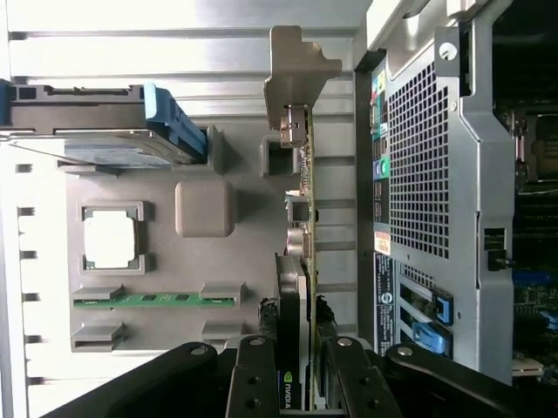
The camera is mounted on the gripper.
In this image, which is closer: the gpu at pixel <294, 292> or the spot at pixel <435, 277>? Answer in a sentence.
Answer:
Of the gpu at pixel <294, 292> and the spot at pixel <435, 277>, nearest the camera position is the gpu at pixel <294, 292>.
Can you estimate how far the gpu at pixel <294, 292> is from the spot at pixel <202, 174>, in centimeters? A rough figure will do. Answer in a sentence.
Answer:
Going straight from the spot at pixel <202, 174> to the gpu at pixel <294, 292> covers 20 centimetres.
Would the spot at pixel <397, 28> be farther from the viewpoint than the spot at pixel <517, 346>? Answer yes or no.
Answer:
No.
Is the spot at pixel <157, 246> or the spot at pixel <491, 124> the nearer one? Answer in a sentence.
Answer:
In the comparison between the spot at pixel <157, 246> and the spot at pixel <491, 124>, the closer to the camera is the spot at pixel <491, 124>.
